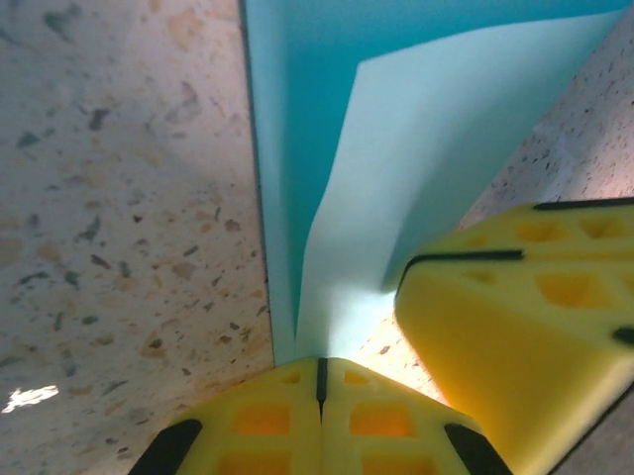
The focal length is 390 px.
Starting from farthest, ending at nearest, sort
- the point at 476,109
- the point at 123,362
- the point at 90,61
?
the point at 476,109, the point at 123,362, the point at 90,61

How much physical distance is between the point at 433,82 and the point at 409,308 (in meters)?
0.044

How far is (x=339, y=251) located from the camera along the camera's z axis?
0.079 m

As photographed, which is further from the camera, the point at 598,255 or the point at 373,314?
the point at 373,314

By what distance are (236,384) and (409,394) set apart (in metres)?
0.035

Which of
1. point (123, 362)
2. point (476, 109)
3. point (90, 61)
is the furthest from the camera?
point (476, 109)

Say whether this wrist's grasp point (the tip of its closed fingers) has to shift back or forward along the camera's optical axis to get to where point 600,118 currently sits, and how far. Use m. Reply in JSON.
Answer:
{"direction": "forward", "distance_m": 0.028}

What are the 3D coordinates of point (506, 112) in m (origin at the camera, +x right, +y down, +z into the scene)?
(0.044, -0.029, 0.090)

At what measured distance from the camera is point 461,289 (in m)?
0.068

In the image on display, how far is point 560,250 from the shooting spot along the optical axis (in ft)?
0.239

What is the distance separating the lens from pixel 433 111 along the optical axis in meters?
0.076

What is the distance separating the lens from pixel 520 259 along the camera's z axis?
72 millimetres

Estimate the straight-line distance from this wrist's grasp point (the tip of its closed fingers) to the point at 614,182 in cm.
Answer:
15.0

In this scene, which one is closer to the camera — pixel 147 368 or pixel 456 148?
pixel 147 368

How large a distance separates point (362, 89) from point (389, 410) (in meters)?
0.056

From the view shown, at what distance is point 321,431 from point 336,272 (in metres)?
0.031

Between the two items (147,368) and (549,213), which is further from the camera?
(549,213)

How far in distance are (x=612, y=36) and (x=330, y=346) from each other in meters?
0.109

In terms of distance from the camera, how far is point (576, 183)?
0.134 meters

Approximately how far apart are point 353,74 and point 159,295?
46mm

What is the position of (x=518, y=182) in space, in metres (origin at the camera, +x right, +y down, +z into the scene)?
(0.058, -0.016, 0.110)

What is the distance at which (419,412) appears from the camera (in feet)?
0.214

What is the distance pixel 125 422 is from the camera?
2.65 inches

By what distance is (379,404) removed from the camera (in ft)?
0.226

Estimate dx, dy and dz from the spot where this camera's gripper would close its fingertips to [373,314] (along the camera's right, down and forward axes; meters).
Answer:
(0.013, -0.015, 0.004)

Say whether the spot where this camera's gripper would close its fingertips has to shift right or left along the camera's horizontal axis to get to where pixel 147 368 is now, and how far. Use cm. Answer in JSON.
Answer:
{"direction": "left", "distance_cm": 3.0}

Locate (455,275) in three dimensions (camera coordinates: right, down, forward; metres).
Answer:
(0.026, 0.007, 0.071)
